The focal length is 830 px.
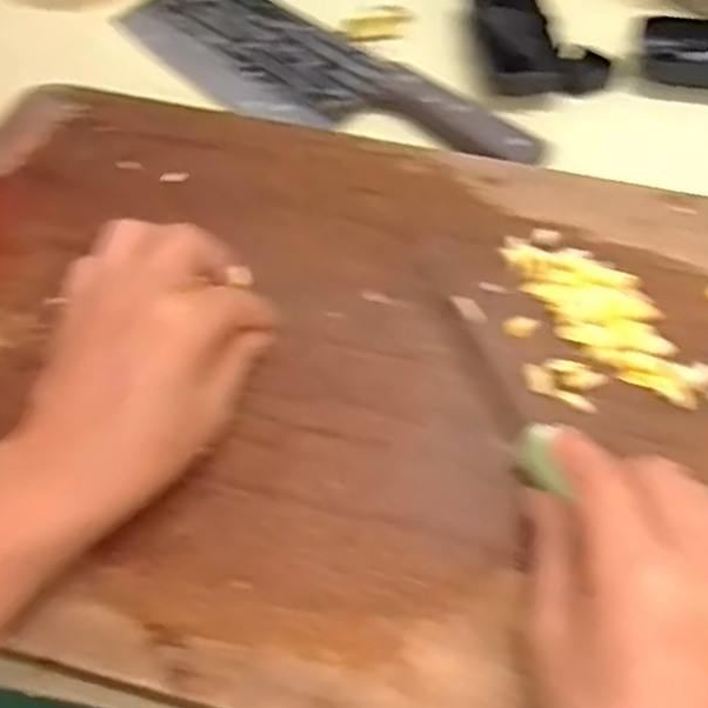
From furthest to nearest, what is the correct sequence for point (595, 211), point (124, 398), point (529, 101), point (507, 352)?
1. point (529, 101)
2. point (595, 211)
3. point (507, 352)
4. point (124, 398)

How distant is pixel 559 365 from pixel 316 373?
10.6cm

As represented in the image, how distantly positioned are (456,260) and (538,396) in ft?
0.258

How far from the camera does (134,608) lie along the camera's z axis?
1.002ft

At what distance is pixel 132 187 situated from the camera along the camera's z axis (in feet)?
1.365

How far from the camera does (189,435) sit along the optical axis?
1.023 feet

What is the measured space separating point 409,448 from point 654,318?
0.127 meters

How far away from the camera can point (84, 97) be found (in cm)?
45.1

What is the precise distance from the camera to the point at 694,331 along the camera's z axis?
0.373m

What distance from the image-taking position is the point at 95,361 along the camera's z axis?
0.975ft

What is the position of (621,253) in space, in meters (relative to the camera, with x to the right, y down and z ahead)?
(0.127, -0.049, 0.392)

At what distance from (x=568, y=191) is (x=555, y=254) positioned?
0.164ft

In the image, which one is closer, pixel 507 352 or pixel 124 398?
pixel 124 398

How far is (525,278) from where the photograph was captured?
38.8 cm

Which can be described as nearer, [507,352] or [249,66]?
[507,352]

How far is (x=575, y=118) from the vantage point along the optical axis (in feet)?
1.595

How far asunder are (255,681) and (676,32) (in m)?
0.453

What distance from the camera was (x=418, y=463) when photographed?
34.4cm

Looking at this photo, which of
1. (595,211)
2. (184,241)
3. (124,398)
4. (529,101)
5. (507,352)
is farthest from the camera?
(529,101)

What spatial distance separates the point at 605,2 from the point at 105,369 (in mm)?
407

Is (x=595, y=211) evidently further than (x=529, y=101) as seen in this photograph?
No

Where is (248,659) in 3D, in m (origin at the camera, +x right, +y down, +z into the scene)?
(-0.036, 0.104, 0.299)

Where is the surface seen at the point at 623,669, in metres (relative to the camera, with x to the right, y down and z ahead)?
(0.077, 0.089, 0.249)
